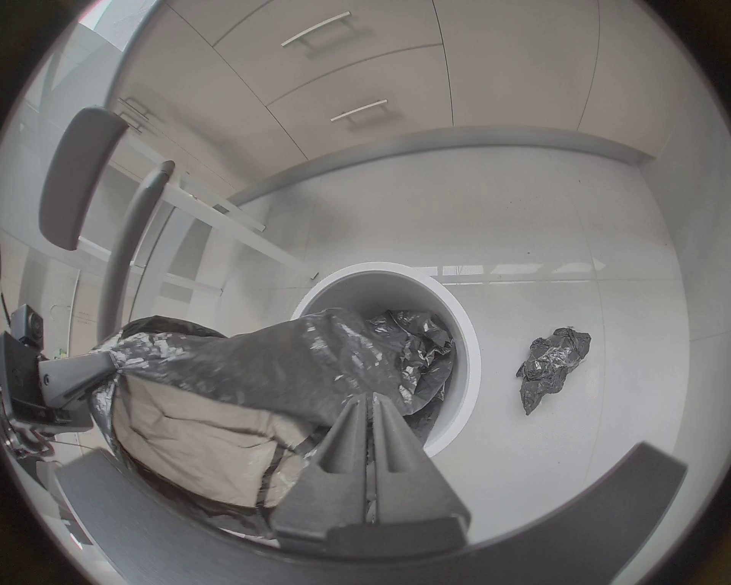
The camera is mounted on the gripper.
point (354,247) range from camera = 54.1 centimetres
larger camera distance point (387,150) or point (257,241) = Point (387,150)
nearer to lens (point (206,299) / point (505,153)) = Point (505,153)
viewer distance to point (495,382) = 34.1 centimetres
point (257,241) ↔ point (387,150) distance = 51.2 centimetres
